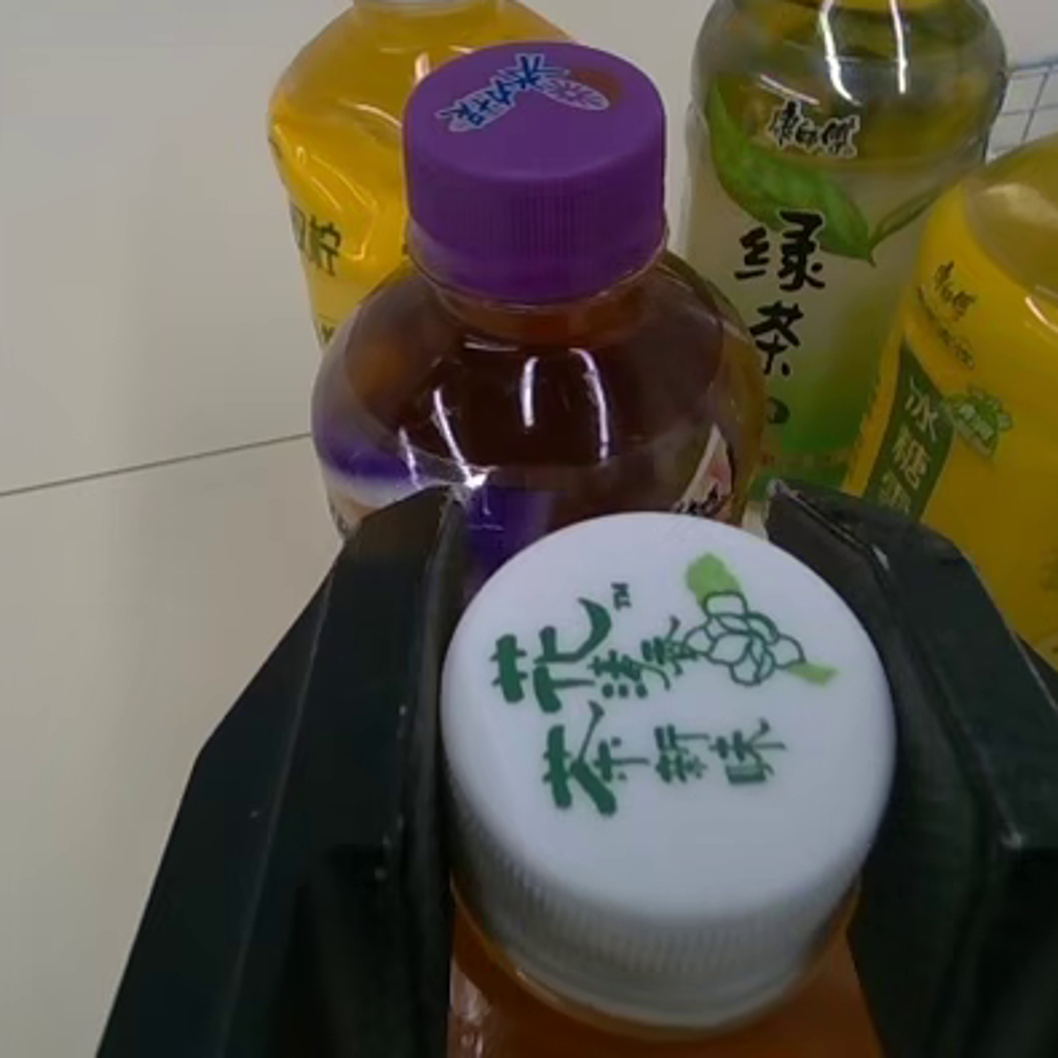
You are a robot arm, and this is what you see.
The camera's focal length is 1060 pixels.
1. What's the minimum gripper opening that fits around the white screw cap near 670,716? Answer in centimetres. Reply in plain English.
The width across the white screw cap near 670,716 works out to 2.9 centimetres.
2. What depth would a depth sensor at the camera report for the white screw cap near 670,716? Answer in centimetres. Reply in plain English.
The distance between the camera and the white screw cap near 670,716 comes out to 6.8 centimetres.
